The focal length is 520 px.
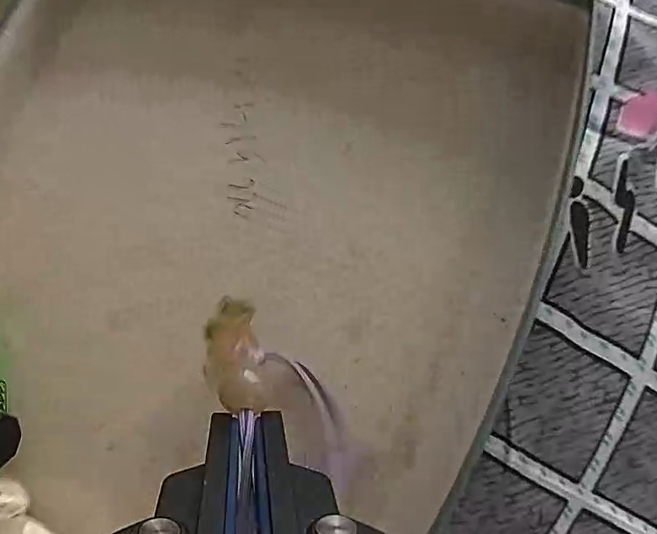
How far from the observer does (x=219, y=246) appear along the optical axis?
0.157 meters

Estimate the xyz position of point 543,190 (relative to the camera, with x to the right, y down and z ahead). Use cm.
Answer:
(6.2, -2.2, 13.9)

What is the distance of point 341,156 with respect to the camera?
0.154 meters

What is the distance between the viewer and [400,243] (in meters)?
0.147

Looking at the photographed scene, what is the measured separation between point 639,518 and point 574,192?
10.0 centimetres

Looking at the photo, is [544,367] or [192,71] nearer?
[544,367]

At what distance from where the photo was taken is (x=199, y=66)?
17.0cm

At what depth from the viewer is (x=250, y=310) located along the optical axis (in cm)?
14.9

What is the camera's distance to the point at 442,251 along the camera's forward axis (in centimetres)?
14.4

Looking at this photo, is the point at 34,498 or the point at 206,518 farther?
the point at 34,498

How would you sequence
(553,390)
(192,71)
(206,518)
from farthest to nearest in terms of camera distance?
(192,71) > (553,390) > (206,518)

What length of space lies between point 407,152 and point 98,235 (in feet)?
0.348

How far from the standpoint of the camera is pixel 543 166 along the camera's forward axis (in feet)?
0.459

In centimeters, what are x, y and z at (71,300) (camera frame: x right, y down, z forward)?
(-8.9, 1.1, 16.4)

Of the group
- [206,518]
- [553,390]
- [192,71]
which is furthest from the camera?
[192,71]

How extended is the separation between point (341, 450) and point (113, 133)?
0.134 meters

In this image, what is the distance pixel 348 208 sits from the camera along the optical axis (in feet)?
0.496

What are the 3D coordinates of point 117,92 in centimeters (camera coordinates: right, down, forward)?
(-7.7, -6.7, 17.6)

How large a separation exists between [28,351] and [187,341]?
0.067 m

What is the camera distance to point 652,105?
14.4 cm

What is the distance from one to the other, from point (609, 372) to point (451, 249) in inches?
2.37

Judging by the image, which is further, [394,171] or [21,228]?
[21,228]

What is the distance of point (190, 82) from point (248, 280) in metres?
0.075
